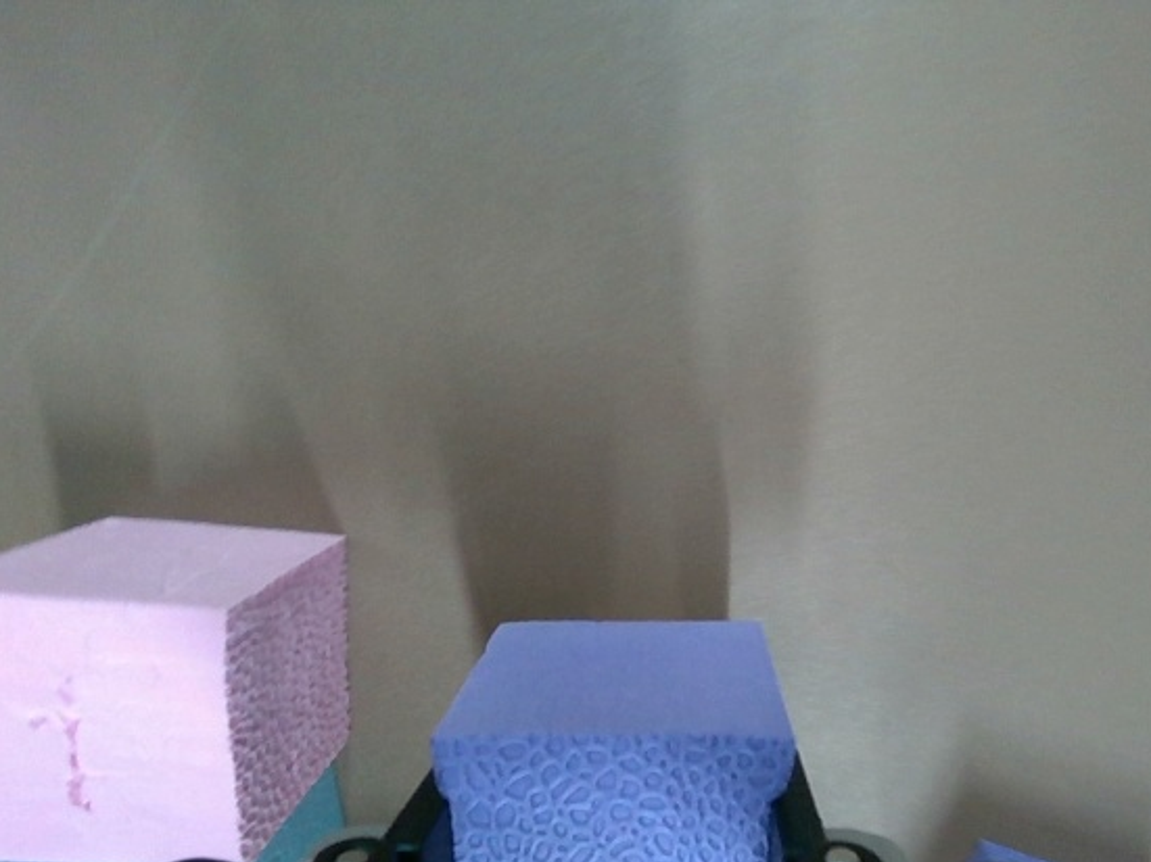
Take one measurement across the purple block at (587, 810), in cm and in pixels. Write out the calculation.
Physical span: about 5.1 cm
Edge pixels: (454, 812), (770, 809)
Apparent span = sqrt((770 - 454)^2 + (812 - 809)^2) = 316 px
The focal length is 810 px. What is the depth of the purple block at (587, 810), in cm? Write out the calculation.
Depth = focal length * physical span / apparent span = 810 * 5.1 / 316 = 13.1 cm
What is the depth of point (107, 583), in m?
0.167
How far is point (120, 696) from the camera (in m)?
0.160
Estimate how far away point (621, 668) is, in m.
0.159
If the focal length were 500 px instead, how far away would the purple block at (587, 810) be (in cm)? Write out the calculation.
Depth = focal length * physical span / apparent span = 500 * 5.1 / 316 = 8.1 cm
